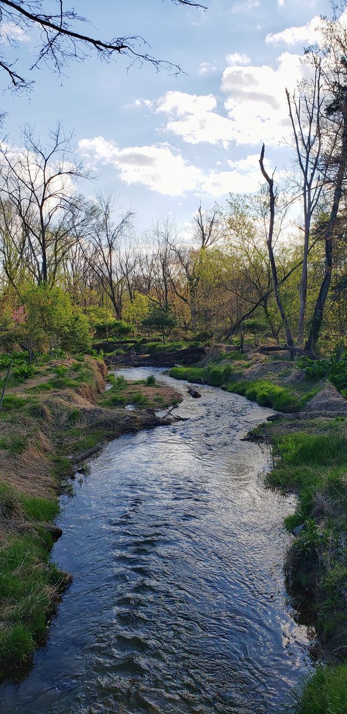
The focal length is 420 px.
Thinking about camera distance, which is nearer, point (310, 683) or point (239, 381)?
point (310, 683)

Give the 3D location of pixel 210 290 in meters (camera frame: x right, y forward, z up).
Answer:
(3.06, 34.47, 5.51)

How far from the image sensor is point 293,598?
509 centimetres

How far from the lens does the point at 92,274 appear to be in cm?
6619

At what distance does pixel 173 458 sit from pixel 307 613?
18.2 ft

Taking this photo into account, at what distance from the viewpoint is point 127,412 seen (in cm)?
1399

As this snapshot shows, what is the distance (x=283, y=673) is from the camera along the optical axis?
4031mm

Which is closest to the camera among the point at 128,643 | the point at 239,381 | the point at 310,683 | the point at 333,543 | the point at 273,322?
the point at 310,683

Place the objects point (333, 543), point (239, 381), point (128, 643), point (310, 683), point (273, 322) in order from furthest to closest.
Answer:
point (273, 322), point (239, 381), point (333, 543), point (128, 643), point (310, 683)

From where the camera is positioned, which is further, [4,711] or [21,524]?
[21,524]

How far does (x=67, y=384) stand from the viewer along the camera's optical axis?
594 inches

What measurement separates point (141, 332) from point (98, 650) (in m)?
42.9

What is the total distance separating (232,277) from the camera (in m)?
32.0

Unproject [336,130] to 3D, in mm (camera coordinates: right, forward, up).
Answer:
(5945, 15258, 8270)

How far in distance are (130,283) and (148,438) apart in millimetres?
59314

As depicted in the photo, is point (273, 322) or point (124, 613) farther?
point (273, 322)

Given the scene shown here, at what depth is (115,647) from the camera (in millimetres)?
4344

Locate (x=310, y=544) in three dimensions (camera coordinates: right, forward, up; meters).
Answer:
(1.78, 5.41, -2.44)

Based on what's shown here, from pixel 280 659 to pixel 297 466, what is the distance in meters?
4.72

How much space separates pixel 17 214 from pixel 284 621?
131 ft

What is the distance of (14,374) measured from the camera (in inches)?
607

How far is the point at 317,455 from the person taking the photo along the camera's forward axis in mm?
8656

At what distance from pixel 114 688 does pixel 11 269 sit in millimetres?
36764
